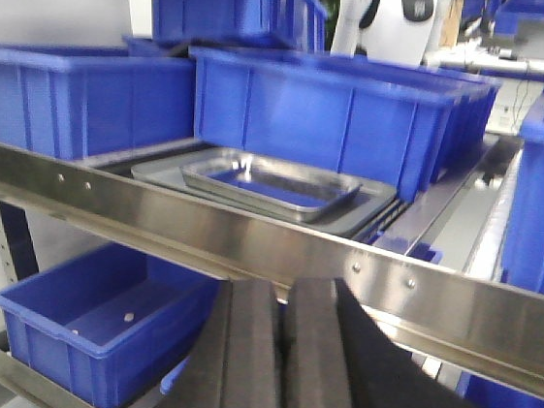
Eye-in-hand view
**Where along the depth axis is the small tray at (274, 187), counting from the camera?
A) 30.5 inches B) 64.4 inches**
A)

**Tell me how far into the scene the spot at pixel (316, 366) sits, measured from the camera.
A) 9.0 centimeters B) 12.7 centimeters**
A)

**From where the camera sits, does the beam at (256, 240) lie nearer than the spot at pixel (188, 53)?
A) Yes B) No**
A)

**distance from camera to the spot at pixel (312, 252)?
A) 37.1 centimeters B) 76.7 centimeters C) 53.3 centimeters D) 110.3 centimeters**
C)

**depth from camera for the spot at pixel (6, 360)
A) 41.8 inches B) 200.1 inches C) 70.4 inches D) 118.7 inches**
A)

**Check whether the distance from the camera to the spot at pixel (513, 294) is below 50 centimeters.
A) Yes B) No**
A)

